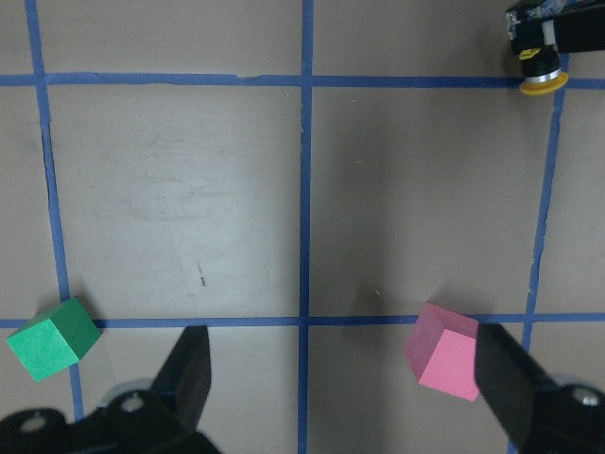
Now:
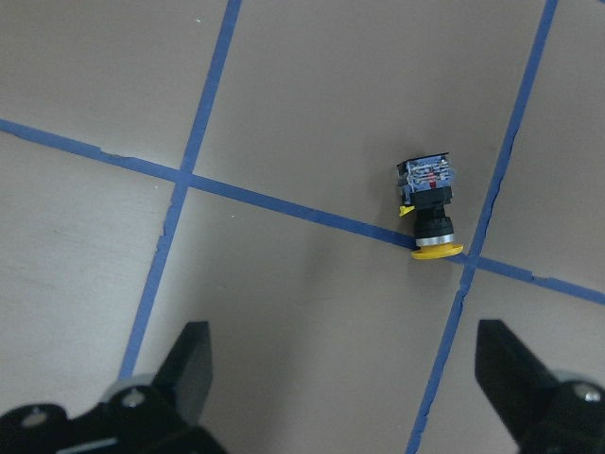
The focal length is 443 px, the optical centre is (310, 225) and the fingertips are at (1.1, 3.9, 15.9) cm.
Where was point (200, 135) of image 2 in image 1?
[310, 40]
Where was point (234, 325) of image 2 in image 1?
[375, 189]
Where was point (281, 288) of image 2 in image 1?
[405, 150]
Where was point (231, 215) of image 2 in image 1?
[352, 101]
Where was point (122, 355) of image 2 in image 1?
[298, 233]
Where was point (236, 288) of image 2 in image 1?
[370, 159]
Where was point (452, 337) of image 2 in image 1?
[555, 152]
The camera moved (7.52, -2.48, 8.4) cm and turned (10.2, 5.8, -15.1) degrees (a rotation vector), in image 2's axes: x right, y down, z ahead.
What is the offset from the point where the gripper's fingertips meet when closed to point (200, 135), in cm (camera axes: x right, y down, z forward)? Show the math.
Same point in image 1: (310, 40)
Lens distortion: small
Corrected for the turn = (310, 40) rotated by (-10.2, -5.8, 15.1) degrees = (302, 127)
Parallax in x = 302 − 200 = 102 px
Pixels from centre = 302 − 310 = -8 px
Depth = (focal length × move right − pixels from centre × move ahead) ÷ parallax = (443 × 7.52 − (-8) × 8.4) ÷ 102 = (3331.36 − (-67.2)) ÷ 102 = 3398.56 ÷ 102 = 33.3 cm
Right of the camera = (x − centre x) × depth ÷ focal length = (200 − 310) × 33.3 ÷ 443 = -8.3 cm
Down from the camera = (y − centre y) × depth ÷ focal length = (135 − 225) × 33.3 ÷ 443 = -6.8 cm
Offset = (right, down, depth) − fingertips = (-8.3, -6.8, 33.3) − (1.1, 3.9, 15.9) = (-9.4, -10.7, 17.4) cm
Between the fingers? no
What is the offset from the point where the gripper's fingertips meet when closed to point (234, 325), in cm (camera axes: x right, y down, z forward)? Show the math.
Same point in image 1: (375, 189)
Lens distortion: small
Corrected for the turn = (375, 189) rotated by (-10.2, -5.8, 15.1) degrees = (327, 279)
Parallax in x = 327 − 234 = 93 px
Pixels from centre = 327 − 310 = 17 px
Depth = (focal length × move right − pixels from centre × move ahead) ÷ parallax = (443 × 7.52 − 17 × 8.4) ÷ 93 = (3331.36 − 142.8) ÷ 93 = 3188.56 ÷ 93 = 34.3 cm
Right of the camera = (x − centre x) × depth ÷ focal length = (234 − 310) × 34.3 ÷ 443 = -5.9 cm
Down from the camera = (y − centre y) × depth ÷ focal length = (325 − 225) × 34.3 ÷ 443 = 7.7 cm
Offset = (right, down, depth) − fingertips = (-5.9, 7.7, 34.3) − (1.1, 3.9, 15.9) = (-7.0, 3.8, 18.4) cm
Between the fingers? no
